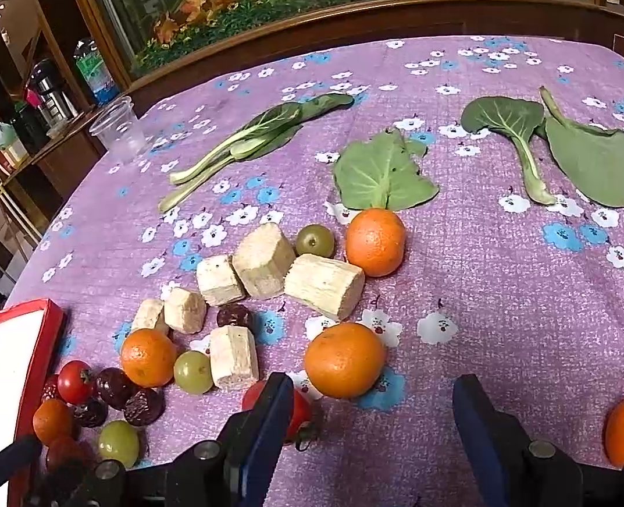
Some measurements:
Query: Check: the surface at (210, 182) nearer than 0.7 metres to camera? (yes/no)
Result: yes
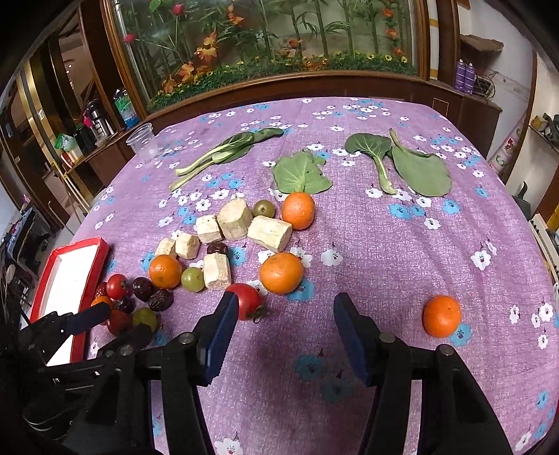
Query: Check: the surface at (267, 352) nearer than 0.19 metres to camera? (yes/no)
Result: yes
